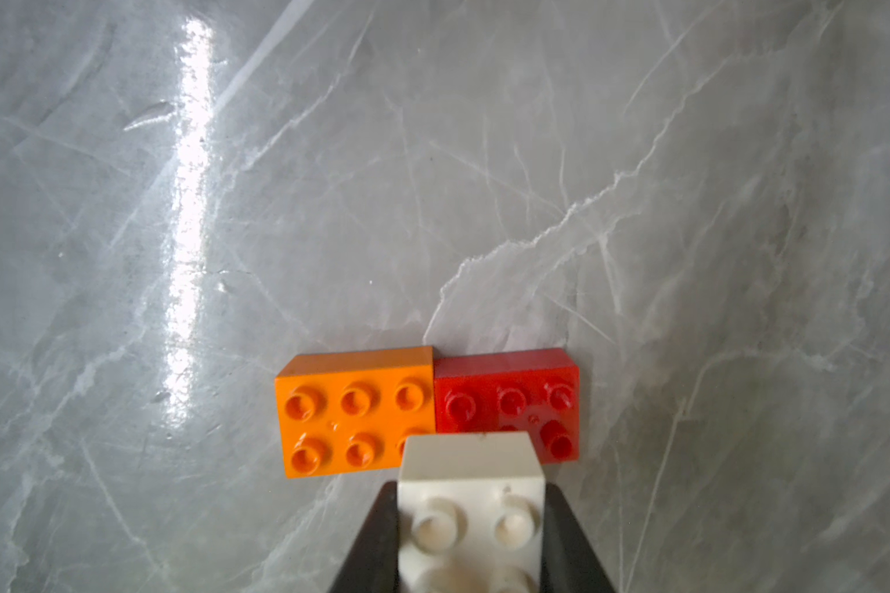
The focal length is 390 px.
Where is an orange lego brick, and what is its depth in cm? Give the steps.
Location: (355, 402)
Edge pixels: (278, 417), (434, 407)
Size in pixels = sqrt((434 - 278)**2 + (417 - 407)**2) = 156 px
Physical size ~ 4.7 cm
Distance = focal length * physical size / size in pixels = 390 * 4.7 / 156 = 11.8 cm
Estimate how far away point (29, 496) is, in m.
0.133
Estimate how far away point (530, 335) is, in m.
0.146
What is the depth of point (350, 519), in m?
0.149
